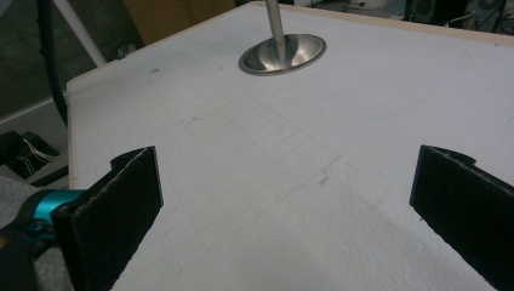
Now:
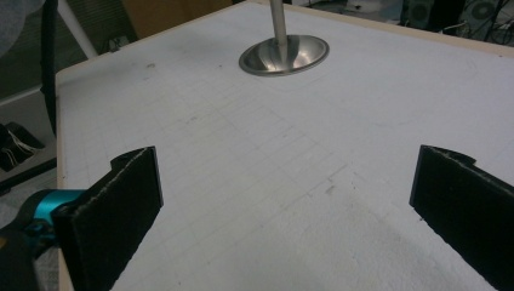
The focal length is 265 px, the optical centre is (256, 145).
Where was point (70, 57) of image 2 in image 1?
[81, 66]
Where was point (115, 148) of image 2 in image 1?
[122, 150]
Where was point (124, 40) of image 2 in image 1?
[131, 48]
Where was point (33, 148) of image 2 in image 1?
[49, 156]
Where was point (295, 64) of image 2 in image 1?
[293, 63]
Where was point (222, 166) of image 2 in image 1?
[221, 162]
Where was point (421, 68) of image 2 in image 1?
[416, 61]
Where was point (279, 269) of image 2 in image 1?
[274, 256]
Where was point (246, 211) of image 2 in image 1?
[244, 203]
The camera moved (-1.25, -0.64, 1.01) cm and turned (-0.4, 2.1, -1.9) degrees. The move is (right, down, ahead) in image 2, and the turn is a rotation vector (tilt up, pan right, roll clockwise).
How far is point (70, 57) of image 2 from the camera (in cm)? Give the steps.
Match in image 1: (81, 66)
Lens distortion: small
With the camera's turn undone = (81, 66) rotated by (0.4, -2.1, 1.9) degrees = (69, 56)
Parallax in x = 69 − 70 = -1 px, too small to triangulate
Estimated depth ≈ 230.4 cm
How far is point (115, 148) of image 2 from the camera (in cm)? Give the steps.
Match in image 1: (122, 150)
Lens distortion: small
With the camera's turn undone = (122, 150) rotated by (0.4, -2.1, 1.9) degrees = (110, 144)
Parallax in x = 110 − 115 = -5 px, too small to triangulate
Estimated depth ≈ 32.1 cm
